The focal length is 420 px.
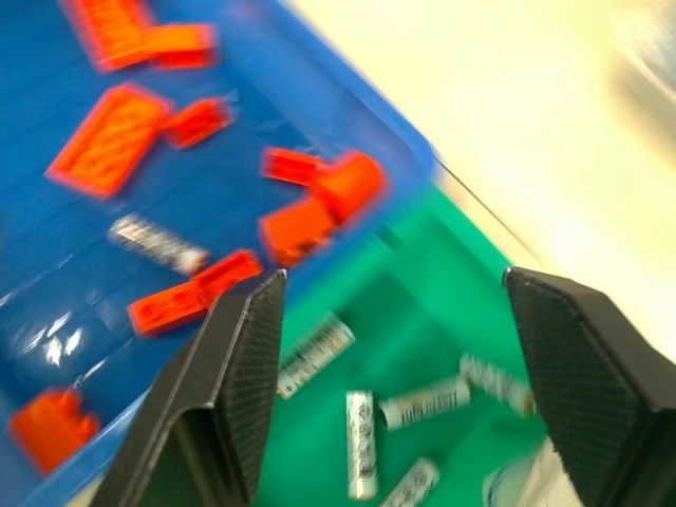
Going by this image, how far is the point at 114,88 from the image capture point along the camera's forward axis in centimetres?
25.0

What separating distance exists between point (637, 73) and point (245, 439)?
32.4cm

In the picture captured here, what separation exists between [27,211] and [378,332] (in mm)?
199

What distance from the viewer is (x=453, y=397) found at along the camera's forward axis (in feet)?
0.674

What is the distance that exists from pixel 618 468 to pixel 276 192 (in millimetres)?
196

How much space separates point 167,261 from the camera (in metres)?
0.217

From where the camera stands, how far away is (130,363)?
20.0 centimetres

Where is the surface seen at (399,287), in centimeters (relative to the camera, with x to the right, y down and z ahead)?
(3.5, 1.8, 21.9)

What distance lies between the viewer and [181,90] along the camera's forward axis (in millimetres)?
253

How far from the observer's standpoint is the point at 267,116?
248 millimetres

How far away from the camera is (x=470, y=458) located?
197 mm

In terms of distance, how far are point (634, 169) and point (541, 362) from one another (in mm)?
266

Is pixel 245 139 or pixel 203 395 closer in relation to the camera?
pixel 203 395

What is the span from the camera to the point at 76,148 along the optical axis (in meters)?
0.228

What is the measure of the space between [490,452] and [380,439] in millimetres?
53

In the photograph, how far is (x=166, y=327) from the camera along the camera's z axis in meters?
0.200

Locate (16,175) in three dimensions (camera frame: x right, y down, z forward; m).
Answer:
(-0.176, -0.043, 0.229)

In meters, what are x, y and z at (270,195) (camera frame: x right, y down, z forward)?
(-0.034, -0.032, 0.231)

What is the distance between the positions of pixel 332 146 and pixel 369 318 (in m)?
0.099

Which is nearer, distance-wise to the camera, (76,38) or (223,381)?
(223,381)
